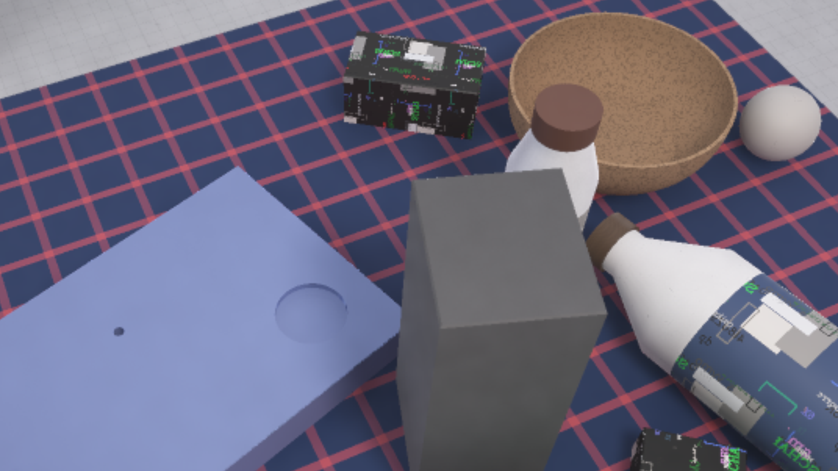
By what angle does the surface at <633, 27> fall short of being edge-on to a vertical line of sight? 4 deg.
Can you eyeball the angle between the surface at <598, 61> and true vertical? 34 deg.
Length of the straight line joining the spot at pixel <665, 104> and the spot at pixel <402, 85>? 0.171 m.
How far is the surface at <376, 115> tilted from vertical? 0 deg.
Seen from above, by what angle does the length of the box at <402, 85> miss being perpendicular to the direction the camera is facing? 9 deg.
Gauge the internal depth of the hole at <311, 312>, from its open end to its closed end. 0.004 m.
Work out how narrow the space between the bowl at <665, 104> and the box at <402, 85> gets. 0.017 m.
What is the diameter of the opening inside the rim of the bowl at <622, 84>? 0.126 m.
